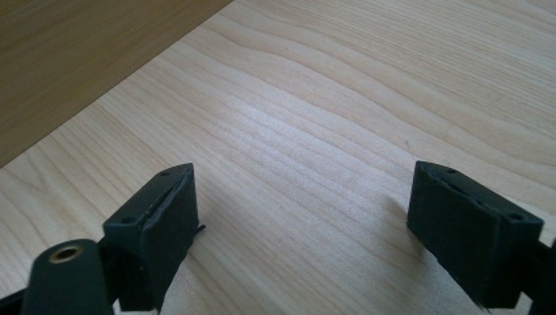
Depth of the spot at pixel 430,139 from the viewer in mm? 118
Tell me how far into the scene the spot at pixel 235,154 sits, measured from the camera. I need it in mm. 116
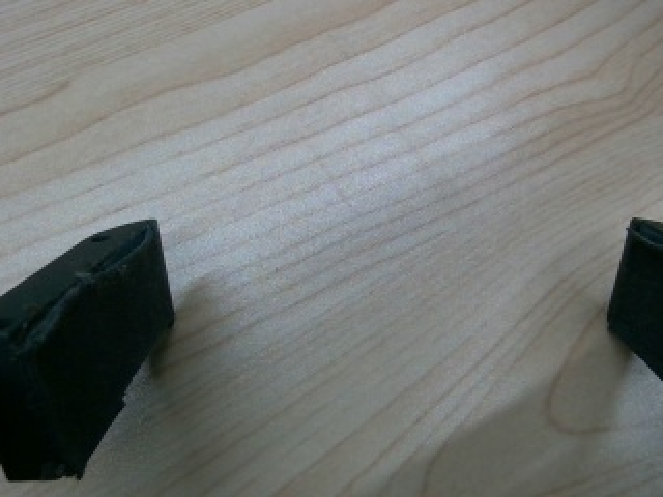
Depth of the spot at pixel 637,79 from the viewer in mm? 116
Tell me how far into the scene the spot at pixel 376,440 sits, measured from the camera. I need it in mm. 86
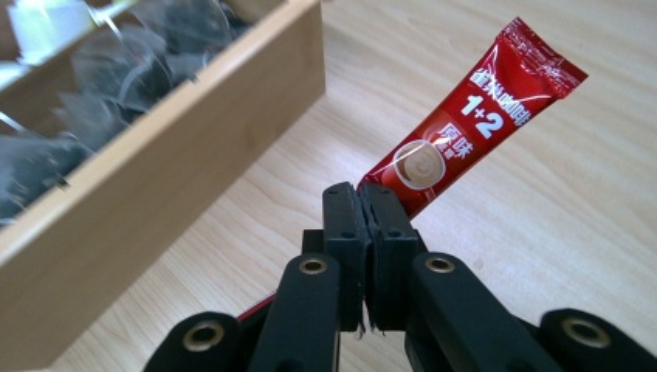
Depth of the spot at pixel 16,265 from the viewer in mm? 127
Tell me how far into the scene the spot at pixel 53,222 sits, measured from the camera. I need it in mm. 129
